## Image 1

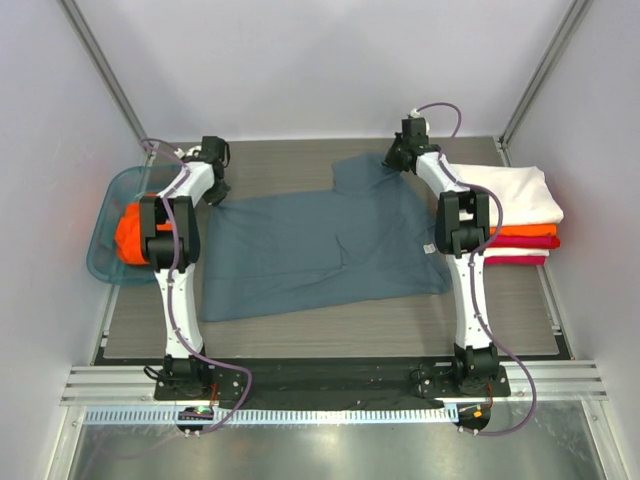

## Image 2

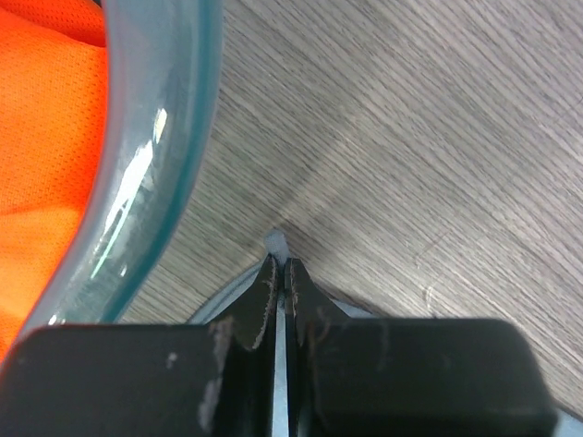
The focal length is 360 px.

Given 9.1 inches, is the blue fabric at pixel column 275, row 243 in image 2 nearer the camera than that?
Yes
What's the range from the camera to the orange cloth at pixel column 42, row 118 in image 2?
Depth: 3.6 inches.
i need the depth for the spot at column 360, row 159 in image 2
Roughly 5.5 inches from the viewpoint.
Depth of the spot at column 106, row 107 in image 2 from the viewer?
The depth is 3.7 inches.
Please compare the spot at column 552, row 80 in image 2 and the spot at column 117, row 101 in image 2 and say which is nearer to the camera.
The spot at column 117, row 101 in image 2, I think.
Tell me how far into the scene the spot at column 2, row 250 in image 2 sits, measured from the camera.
Its depth is about 4.5 inches.
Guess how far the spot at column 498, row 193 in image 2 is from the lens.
About 5.6 inches.
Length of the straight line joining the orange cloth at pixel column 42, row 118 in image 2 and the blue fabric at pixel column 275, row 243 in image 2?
Close to 3.5 inches.
